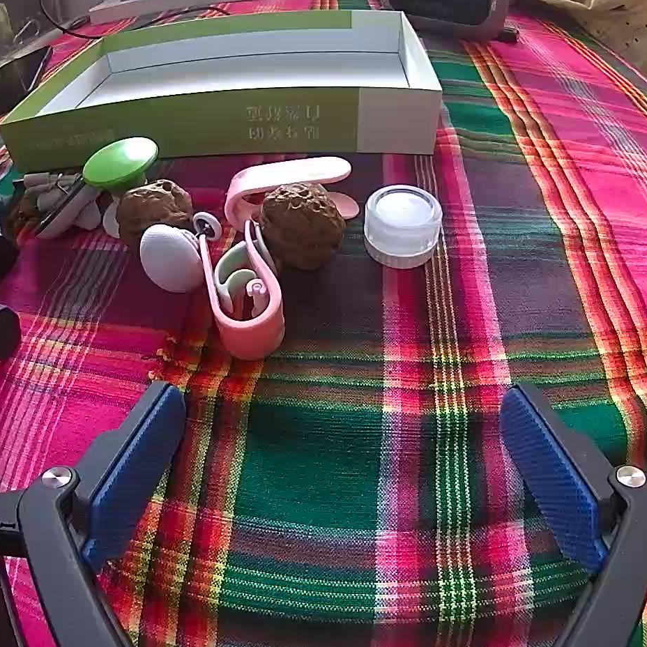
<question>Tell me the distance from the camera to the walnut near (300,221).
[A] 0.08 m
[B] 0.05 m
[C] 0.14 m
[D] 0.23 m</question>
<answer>C</answer>
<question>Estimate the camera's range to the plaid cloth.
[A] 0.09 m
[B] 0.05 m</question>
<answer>A</answer>
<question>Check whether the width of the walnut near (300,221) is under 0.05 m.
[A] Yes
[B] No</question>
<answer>A</answer>
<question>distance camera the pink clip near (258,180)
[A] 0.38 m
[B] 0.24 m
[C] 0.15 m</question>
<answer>C</answer>
